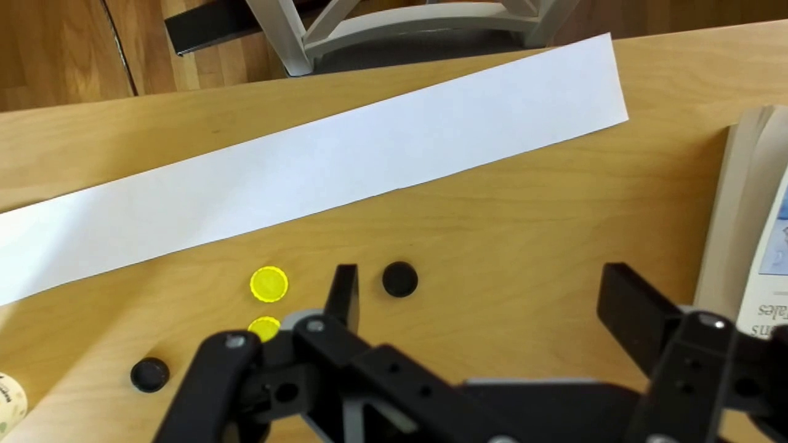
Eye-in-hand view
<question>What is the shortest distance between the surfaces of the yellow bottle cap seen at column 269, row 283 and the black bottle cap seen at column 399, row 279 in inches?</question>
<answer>3.3 in</answer>
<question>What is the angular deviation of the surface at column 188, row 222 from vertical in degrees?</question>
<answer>90 deg</answer>
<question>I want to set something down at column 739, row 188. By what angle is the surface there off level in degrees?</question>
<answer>88 deg</answer>
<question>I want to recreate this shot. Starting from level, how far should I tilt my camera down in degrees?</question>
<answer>81 deg</answer>
